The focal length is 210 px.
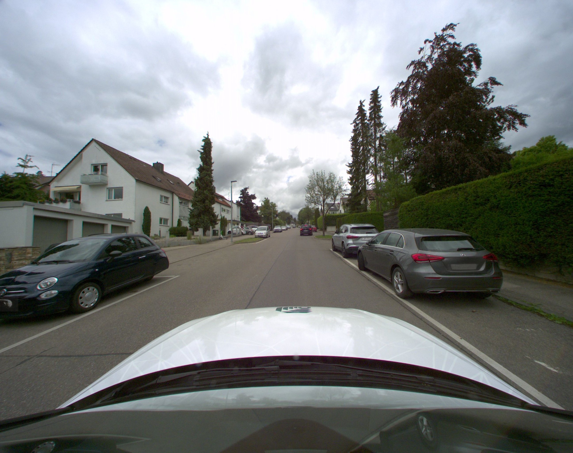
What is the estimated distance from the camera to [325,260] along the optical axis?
9.38m

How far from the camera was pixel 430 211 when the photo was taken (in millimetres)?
8740

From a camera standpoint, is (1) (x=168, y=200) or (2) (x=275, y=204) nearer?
(1) (x=168, y=200)

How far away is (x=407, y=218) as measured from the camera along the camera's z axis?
1067cm

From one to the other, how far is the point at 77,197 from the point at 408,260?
32394mm

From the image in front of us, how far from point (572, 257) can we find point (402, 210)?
7119 mm

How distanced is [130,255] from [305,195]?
22.0 m

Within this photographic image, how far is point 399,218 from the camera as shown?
11.7 m

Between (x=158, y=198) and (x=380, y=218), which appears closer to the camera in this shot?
(x=380, y=218)

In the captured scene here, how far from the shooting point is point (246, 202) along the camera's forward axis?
6481cm

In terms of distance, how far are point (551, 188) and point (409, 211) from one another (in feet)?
19.8

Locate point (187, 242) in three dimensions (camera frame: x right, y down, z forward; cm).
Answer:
(-955, 158, 1982)

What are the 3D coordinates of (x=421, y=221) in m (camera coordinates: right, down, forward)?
(5.80, -0.15, 9.52)

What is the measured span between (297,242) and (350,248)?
9.80m

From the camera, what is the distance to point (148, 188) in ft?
79.1

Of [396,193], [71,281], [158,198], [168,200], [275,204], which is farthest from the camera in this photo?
[275,204]

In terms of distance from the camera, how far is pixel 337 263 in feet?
28.5

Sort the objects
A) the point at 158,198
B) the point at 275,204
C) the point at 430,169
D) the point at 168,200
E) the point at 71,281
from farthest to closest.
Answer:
the point at 275,204 > the point at 168,200 > the point at 158,198 > the point at 430,169 > the point at 71,281

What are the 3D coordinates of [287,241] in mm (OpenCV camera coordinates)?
(-286, 1544, 20446)

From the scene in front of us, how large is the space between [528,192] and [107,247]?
1079 cm

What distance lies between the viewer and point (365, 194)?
25.6 m

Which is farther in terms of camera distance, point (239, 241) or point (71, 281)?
point (239, 241)

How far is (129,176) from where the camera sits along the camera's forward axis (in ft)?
73.6
